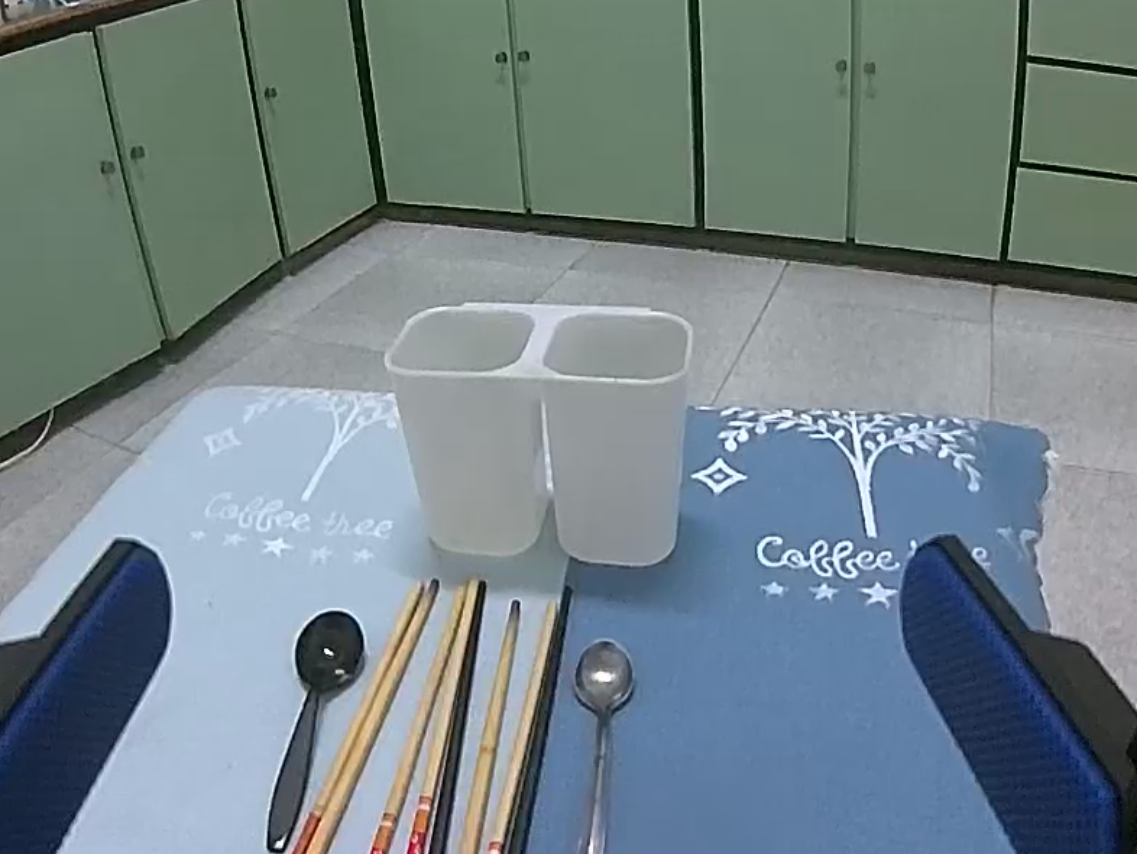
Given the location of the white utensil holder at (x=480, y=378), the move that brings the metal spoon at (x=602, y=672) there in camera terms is 57 mm left, 135 mm up and 36 mm forward.
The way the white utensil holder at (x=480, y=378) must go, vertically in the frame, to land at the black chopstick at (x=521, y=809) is down.
